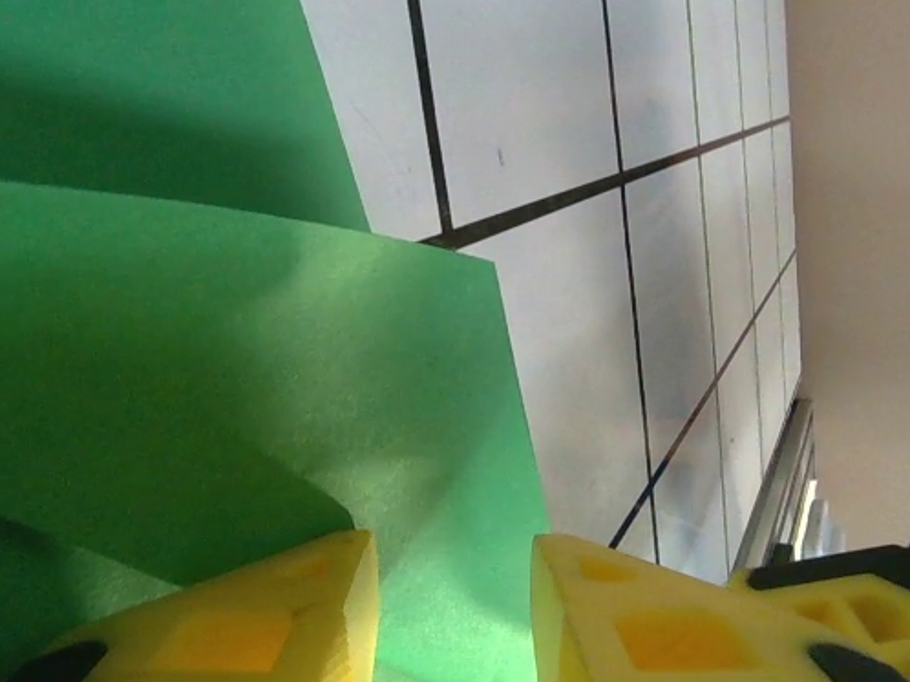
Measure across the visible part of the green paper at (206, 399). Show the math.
Physical size ≈ 3.9 cm
Edges: (171, 579), (244, 214)
Apparent size = √((244 - 171)² + (579 - 214)²) = 372 px
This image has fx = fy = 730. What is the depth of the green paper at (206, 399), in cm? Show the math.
Depth = focal length · physical size / apparent size = 730 · 3.9 / 372 = 7.7 cm
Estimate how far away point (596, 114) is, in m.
0.20
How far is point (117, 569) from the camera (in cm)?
7.1
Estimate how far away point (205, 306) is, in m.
0.07
